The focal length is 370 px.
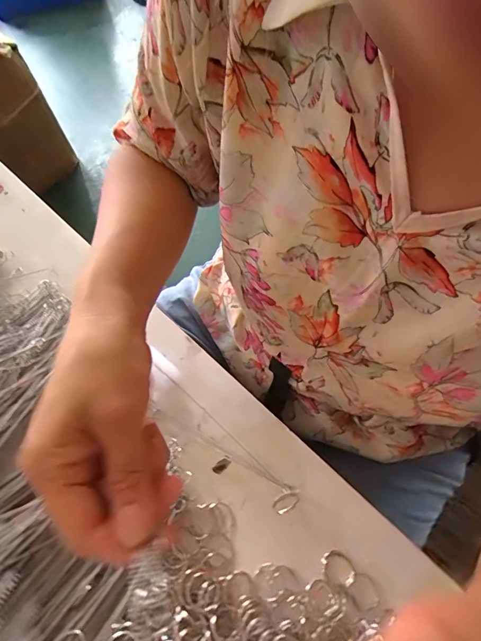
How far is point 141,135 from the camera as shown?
0.30 metres

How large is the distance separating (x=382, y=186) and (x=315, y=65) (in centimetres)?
6.3

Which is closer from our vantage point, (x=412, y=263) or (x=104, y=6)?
(x=412, y=263)

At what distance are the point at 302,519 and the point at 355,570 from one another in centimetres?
5.3

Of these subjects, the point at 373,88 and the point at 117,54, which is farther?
the point at 117,54

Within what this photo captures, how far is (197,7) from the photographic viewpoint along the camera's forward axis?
0.641ft

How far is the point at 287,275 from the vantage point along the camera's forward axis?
0.795ft

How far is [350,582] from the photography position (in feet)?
0.96

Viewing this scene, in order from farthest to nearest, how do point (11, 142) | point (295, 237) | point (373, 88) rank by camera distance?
point (11, 142), point (295, 237), point (373, 88)

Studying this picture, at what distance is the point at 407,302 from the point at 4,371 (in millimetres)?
347

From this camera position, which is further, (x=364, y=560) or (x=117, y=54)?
(x=117, y=54)

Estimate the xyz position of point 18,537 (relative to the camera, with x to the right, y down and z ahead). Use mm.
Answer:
(-169, 165, 285)

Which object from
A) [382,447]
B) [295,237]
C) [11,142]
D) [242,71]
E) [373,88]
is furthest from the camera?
[11,142]

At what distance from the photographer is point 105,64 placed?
200.4 centimetres

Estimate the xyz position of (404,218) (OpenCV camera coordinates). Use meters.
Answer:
(0.080, -0.050, 0.183)

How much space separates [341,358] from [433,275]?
0.281ft

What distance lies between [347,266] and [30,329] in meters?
0.33

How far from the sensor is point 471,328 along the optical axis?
196 mm

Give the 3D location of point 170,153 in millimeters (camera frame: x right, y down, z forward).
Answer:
(-54, -129, 288)

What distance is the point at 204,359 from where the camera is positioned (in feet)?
1.29

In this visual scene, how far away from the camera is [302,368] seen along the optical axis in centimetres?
30.1

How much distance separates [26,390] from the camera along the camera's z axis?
13.64 inches

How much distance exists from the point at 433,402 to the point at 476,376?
0.107 ft
